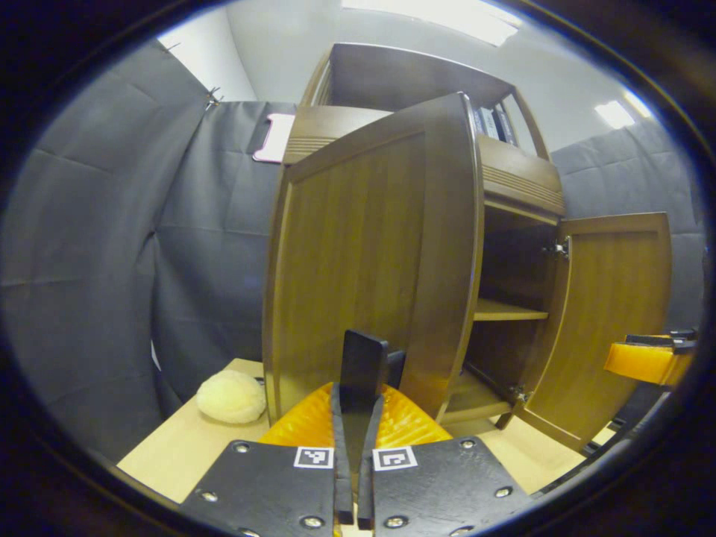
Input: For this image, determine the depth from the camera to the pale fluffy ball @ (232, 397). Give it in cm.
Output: around 43.2 cm
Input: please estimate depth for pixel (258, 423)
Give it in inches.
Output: around 17.2 in
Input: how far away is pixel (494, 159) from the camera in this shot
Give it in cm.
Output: around 37.9 cm
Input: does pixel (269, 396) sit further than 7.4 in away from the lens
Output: yes
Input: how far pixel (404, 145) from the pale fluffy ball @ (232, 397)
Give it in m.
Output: around 0.630 m
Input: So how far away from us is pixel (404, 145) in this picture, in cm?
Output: around 17.8 cm
